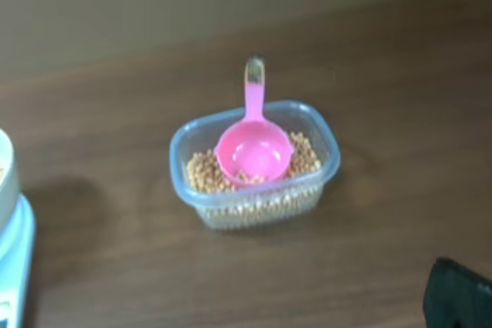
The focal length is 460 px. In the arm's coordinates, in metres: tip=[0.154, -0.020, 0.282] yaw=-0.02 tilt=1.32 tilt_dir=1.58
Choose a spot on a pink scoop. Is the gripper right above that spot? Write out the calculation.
Pink scoop: at (254, 152)
Going straight down, the gripper lands: below the picture
Offset right in the picture ≈ 0.016 m
Offset up in the picture ≈ 0.297 m
Picture right, in the arm's axes = (cos(yaw), sin(yaw)) = (cos(-0.02), sin(-0.02)) = (1.000, -0.020)
Picture up, in the arm's axes = (-sin(yaw), cos(yaw)) = (0.020, 1.000)
Move = offset right * picture right + offset up * picture up = 0.016 * (1.000, -0.020) + 0.297 * (0.020, 1.000) = (0.022, 0.297) m
New position = tip + move = (0.154, -0.020) + (0.022, 0.297) = (0.176, 0.277) m
Distance to move = sqrt(0.022^2 + 0.297^2) = 0.298 m
Lined up (within 0.02 m)? 0.298 >= 0.02, so no
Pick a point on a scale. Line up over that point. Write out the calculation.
Scale: at (7, 254)
Going straight down, the gripper lands: below the picture
Offset right in the picture ≈ -0.235 m
Offset up in the picture ≈ 0.203 m
Picture right, in the arm's axes = (cos(yaw), sin(yaw)) = (cos(-0.02), sin(-0.02)) = (1.000, -0.020)
Picture up, in the arm's axes = (-sin(yaw), cos(yaw)) = (0.020, 1.000)
Move = offset right * picture right + offset up * picture up = -0.235 * (1.000, -0.020) + 0.203 * (0.020, 1.000) = (-0.231, 0.208) m
New position = tip + move = (0.154, -0.020) + (-0.231, 0.208) = (-0.077, 0.188) m
Distance to move = sqrt((-0.231)^2 + 0.208^2) = 0.311 m
Lined up to begin with (within 0.02 m)? 0.311 >= 0.02, so no
